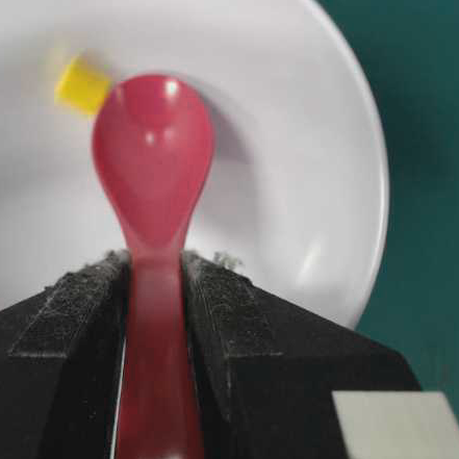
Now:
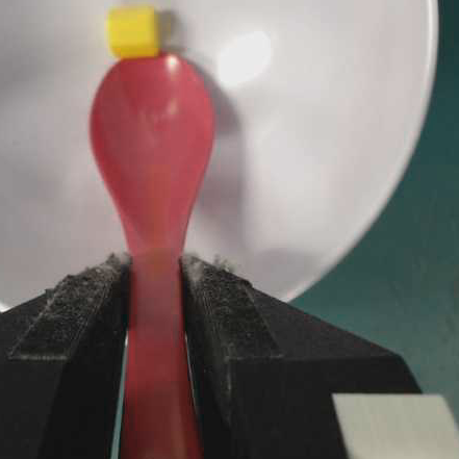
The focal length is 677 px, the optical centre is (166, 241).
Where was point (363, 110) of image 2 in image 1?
[313, 281]
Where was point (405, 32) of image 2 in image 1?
[353, 218]
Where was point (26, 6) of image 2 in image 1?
[17, 156]
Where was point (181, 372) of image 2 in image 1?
moved
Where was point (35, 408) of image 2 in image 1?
on the gripper
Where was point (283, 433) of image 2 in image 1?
on the gripper
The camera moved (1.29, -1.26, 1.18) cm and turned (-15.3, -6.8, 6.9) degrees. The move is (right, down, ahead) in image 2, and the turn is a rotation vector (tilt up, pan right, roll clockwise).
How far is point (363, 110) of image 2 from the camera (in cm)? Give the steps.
Match in image 1: (313, 281)
Lens distortion: small
Without the rotation = (313, 281) rotated by (15.3, 6.8, -6.9) degrees = (397, 72)
Parallax in y = 72 - 110 = -38 px
Pixels from centre = 72 - 241 = -169 px
Depth = (focal length * move down - pixels from centre * move ahead) / parallax = (677 * (-1.26) - (-169) * 1.18) / (-38) = (-853.02 - (-199.42)) / (-38) = -653.6 / (-38) = 17.2 cm
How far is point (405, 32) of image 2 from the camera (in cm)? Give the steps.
Match in image 1: (353, 218)
Lens distortion: small
Without the rotation = (353, 218) rotated by (15.3, 6.8, -6.9) degrees = (439, -4)
Parallax in y = -4 - 32 = -36 px
Pixels from centre = -4 - 241 = -245 px
Depth = (focal length * move down - pixels from centre * move ahead) / parallax = (677 * (-1.26) - (-245) * 1.18) / (-36) = (-853.02 - (-289.1)) / (-36) = -563.92 / (-36) = 15.7 cm
